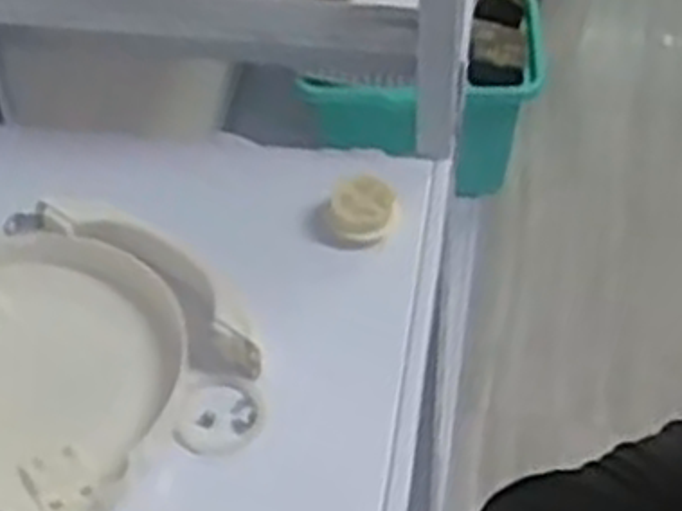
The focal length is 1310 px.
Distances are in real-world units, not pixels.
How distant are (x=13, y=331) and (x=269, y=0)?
291 millimetres

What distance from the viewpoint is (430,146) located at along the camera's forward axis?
101.2 centimetres

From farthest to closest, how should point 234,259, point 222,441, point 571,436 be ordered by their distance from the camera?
point 571,436
point 234,259
point 222,441

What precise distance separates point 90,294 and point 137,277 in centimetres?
3.7

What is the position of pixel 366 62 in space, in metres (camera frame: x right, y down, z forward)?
(0.018, -0.140, 0.949)

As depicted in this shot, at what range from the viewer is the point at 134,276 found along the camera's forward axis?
33.22 inches

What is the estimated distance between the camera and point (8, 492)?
72.0 cm

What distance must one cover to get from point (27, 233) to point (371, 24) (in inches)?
10.82

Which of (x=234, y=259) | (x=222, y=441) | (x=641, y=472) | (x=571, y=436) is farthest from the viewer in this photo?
(x=571, y=436)

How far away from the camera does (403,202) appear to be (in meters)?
0.88

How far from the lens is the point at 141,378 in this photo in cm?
79.5

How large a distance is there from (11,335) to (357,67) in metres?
0.32

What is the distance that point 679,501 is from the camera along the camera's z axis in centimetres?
41.2

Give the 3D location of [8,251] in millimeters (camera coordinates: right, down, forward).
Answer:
(-221, -3, 864)

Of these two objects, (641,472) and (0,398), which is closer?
(641,472)

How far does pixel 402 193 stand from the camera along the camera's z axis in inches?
34.61

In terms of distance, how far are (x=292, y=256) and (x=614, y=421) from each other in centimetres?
99.8

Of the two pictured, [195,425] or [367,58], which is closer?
[195,425]

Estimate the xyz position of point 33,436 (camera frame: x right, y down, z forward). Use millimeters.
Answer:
(-178, 105, 755)

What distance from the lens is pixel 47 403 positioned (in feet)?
2.56

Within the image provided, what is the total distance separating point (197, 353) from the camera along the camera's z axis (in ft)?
2.67

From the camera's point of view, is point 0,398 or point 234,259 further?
point 234,259

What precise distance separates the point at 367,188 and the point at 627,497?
0.48 m
